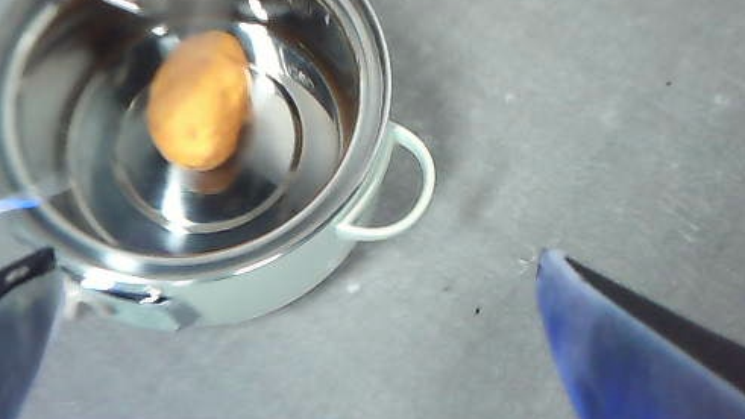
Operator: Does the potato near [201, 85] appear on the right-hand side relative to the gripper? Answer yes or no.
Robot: No
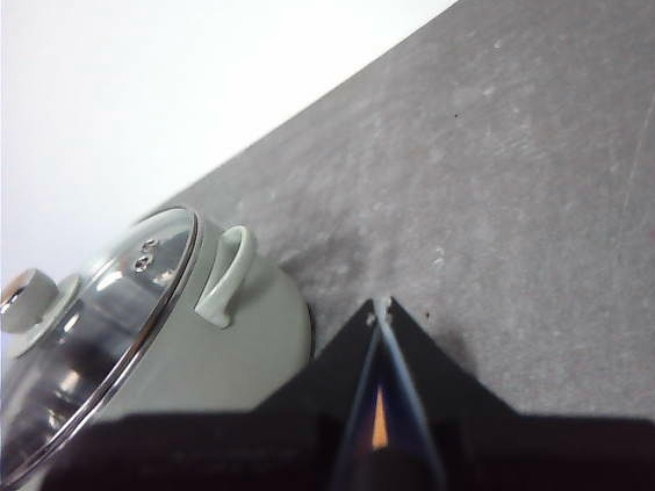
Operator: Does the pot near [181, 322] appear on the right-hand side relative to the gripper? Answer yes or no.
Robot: No
